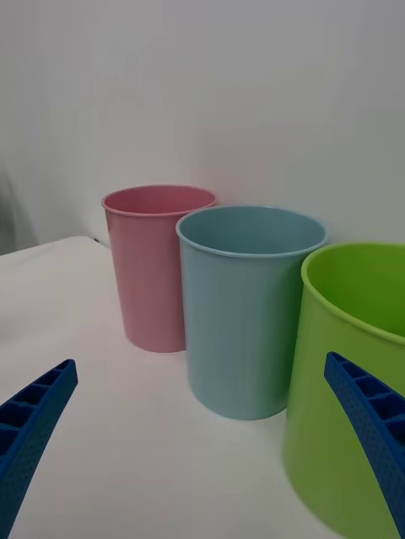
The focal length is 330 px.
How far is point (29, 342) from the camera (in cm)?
53.4
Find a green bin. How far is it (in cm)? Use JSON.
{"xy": [325, 446], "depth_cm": 26.9}
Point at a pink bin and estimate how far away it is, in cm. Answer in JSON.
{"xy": [149, 264], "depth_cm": 43.6}
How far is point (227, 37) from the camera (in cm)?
41.5
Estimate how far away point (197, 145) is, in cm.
51.7
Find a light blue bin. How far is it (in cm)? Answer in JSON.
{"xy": [244, 312], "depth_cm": 32.6}
